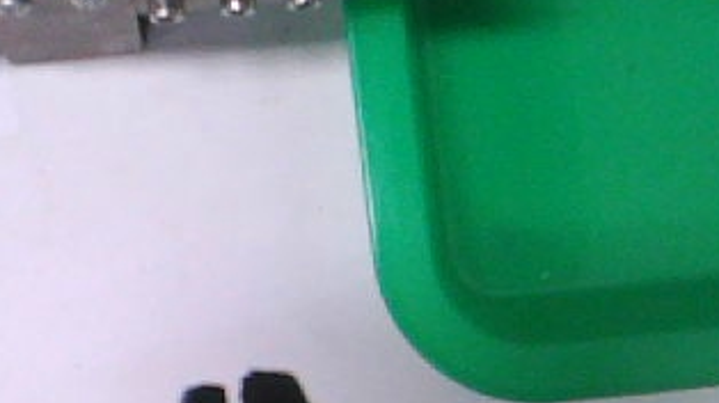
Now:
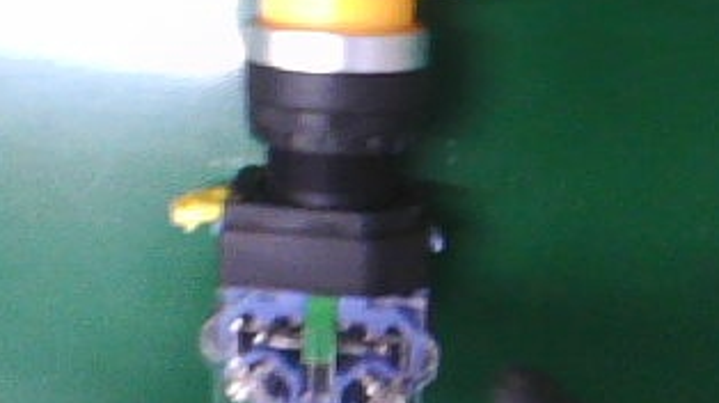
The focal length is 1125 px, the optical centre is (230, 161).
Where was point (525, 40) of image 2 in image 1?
out of view
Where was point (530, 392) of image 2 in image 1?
on the gripper
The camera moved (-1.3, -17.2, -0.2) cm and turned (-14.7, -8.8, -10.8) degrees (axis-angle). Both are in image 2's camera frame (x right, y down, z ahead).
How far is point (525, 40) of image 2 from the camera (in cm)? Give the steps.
Same point in image 1: out of view, so can't triangulate
Depth by eye: about 19.2 cm
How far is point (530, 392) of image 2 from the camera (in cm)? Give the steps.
Same point in image 1: it moves with the camera, so can't triangulate
Depth by eye: about 10.9 cm
